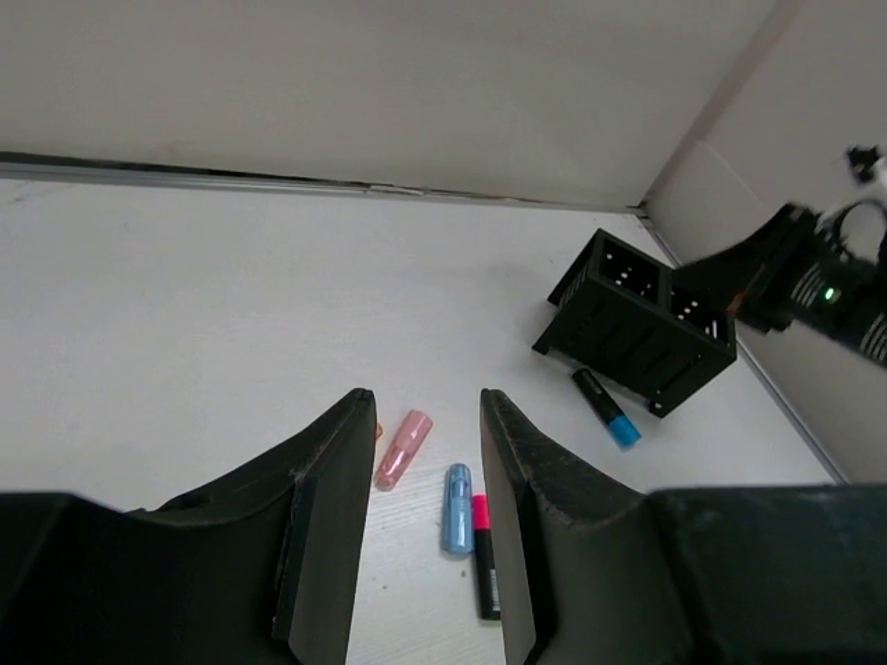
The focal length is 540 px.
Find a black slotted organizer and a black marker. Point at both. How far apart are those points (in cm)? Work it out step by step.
Black slotted organizer: at (642, 331), depth ~ 59.8 cm
Black marker: at (599, 398), depth ~ 63.3 cm
Offset across the image ~ 8.6 cm
Depth offset = 63.3 - 59.8 = 3.5 cm
Straight-line distance = sqrt(offset across the image**2 + depth offset**2) = sqrt(8.6**2 + 3.5**2) = 9.3 cm
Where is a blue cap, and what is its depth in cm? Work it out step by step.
Position in the image: (458, 539)
Opposite edges: (458, 464), (458, 553)
Apparent size = 553 - 464 = 89 px
Physical size ~ 8.2 cm
Distance = focal length * physical size / apparent size = 540 * 8.2 / 89 = 49.8 cm
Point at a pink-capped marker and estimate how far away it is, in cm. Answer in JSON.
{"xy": [410, 435], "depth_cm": 51.5}
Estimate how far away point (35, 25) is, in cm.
50.2
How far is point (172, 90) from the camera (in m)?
0.588
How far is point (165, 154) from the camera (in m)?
0.642
